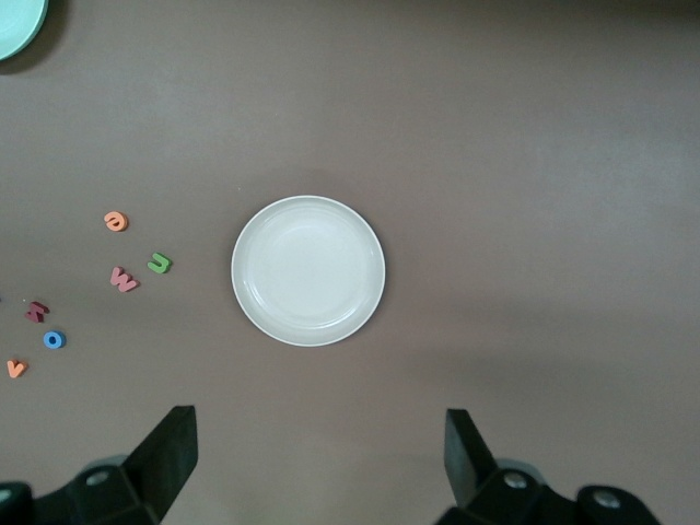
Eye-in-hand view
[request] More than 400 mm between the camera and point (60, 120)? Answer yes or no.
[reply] Yes
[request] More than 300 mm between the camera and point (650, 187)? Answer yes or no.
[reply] Yes
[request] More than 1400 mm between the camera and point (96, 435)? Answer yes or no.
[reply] No
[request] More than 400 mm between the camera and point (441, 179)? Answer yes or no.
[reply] Yes
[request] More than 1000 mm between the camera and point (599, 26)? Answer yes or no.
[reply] No
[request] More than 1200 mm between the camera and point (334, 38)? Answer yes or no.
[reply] No
